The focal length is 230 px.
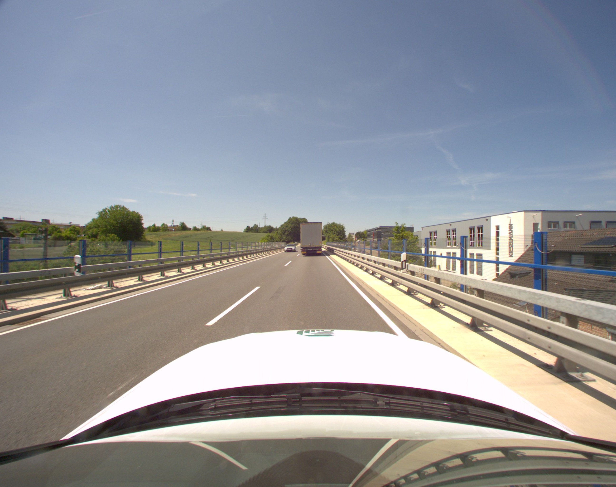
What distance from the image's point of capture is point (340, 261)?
17431mm

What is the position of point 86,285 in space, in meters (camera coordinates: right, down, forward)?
(-6.57, 1.25, 6.69)

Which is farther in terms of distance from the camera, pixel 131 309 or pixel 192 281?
pixel 192 281

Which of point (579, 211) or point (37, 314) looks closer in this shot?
point (37, 314)

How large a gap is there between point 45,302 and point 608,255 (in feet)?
102

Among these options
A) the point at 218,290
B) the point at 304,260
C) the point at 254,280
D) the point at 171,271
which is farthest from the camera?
the point at 304,260

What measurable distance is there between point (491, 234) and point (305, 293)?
6356cm

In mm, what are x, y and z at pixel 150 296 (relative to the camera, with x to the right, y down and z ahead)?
(-5085, 1666, 7220)

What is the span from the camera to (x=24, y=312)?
5220mm

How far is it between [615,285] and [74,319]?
1100 inches

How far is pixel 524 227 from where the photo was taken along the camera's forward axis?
45.8 metres

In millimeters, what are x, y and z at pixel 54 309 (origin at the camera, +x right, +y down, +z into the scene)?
(-6163, 1578, 5517)

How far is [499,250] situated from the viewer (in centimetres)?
5262

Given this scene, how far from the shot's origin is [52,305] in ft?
19.1

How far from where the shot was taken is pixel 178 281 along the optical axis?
32.8ft

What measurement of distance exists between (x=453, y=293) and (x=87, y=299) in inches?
360

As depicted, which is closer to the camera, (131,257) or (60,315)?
(60,315)

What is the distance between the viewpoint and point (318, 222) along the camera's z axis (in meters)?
26.4

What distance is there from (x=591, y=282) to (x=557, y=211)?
40.2 meters

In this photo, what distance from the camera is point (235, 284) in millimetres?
9095

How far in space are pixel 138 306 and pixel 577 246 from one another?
30.5 meters

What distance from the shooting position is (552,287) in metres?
18.9

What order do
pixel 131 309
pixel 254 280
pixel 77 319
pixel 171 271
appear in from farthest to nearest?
pixel 171 271 > pixel 254 280 > pixel 131 309 > pixel 77 319
